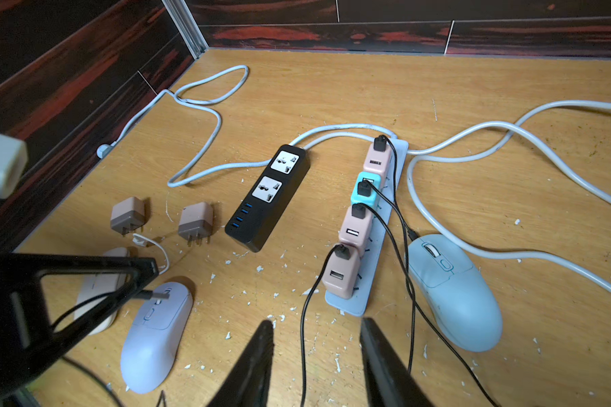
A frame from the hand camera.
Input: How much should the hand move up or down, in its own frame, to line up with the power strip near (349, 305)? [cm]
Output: 11 cm down
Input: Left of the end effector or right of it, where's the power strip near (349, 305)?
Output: right
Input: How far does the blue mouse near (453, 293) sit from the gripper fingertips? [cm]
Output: 18 cm
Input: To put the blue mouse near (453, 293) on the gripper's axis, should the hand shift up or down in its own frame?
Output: down
